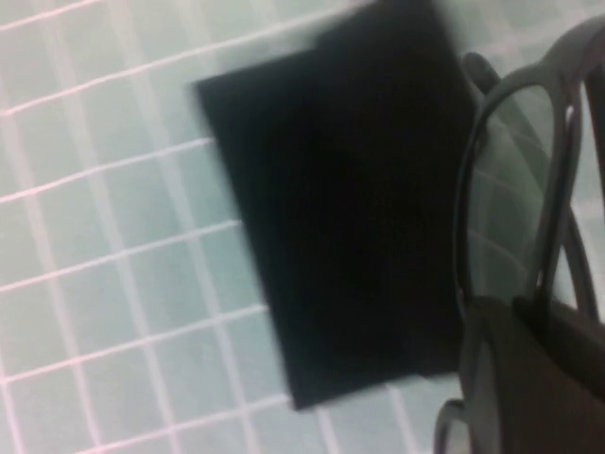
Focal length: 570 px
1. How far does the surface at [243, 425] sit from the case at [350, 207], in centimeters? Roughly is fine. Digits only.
13
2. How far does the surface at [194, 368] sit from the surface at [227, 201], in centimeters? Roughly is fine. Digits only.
9
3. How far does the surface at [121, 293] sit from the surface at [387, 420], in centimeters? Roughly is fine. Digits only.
16
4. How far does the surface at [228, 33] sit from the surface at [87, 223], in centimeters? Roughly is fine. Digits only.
14
